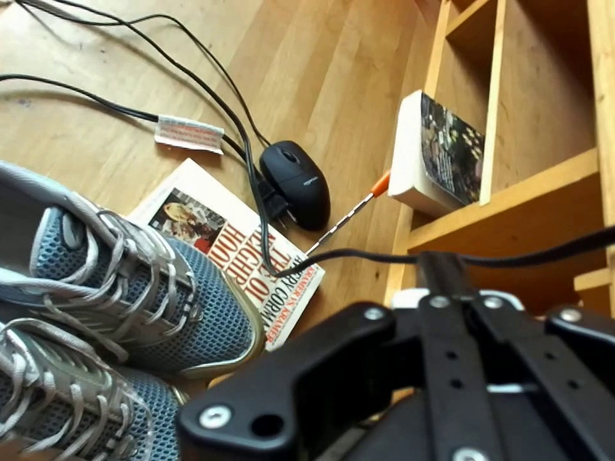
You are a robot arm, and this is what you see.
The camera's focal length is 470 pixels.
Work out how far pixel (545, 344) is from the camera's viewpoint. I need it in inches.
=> Pixel (545, 344) sits about 3.8 in away.
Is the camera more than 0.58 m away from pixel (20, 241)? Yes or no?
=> No
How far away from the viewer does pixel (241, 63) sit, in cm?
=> Maybe 55.7 cm.
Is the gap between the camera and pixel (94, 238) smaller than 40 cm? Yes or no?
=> Yes
